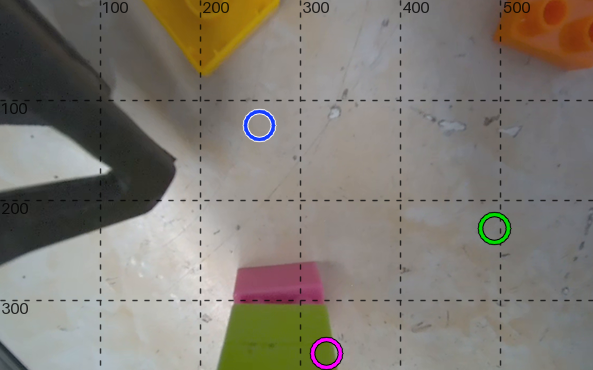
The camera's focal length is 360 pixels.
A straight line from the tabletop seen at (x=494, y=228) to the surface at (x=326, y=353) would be 3.5 inches long.
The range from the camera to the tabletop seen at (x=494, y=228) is 5.7 inches.
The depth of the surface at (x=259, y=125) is 5.1 inches.
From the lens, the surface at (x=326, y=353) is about 3.7 inches away.
